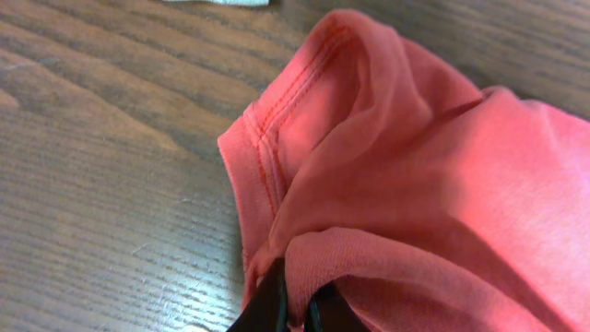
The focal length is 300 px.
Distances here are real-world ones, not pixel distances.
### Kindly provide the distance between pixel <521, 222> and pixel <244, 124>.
4.5 inches.

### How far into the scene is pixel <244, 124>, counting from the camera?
4.8 inches.

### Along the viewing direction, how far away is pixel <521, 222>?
4.5 inches.

